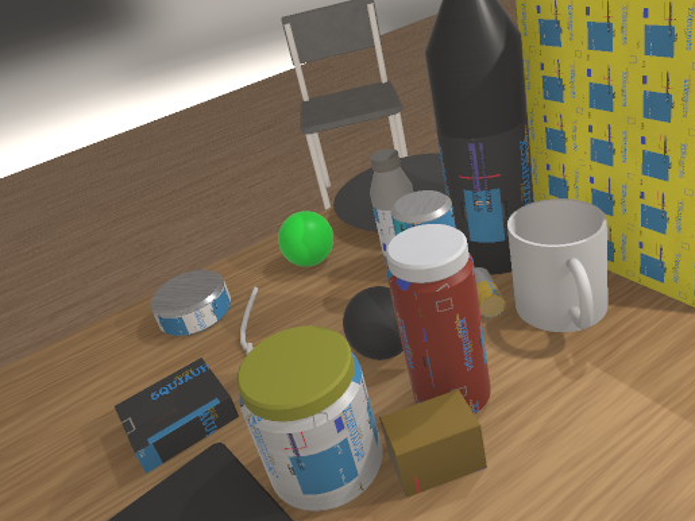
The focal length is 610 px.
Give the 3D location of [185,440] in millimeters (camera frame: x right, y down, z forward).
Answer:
(-138, 152, 525)

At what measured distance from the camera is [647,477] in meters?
0.421

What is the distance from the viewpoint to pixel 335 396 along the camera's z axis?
0.407m

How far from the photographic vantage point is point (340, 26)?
2684mm

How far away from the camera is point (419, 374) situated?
1.557 ft

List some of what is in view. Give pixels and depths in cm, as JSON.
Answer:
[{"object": "battery", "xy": [489, 294], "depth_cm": 57.5}, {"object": "can", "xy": [190, 303], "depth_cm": 65.7}, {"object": "mug", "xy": [559, 263], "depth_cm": 51.2}, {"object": "ball", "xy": [305, 239], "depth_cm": 69.2}]

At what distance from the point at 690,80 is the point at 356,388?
1.085ft

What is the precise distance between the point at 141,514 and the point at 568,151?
483 mm

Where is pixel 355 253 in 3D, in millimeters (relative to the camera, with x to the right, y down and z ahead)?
(10, -10, 738)

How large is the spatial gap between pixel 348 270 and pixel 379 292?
16.6cm

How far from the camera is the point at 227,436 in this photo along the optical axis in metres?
0.532

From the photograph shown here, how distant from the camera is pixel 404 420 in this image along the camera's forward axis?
0.446m

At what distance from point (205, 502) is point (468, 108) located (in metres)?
0.394

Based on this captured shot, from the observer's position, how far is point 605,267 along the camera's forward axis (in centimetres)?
53.4

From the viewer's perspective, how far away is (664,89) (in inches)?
18.38
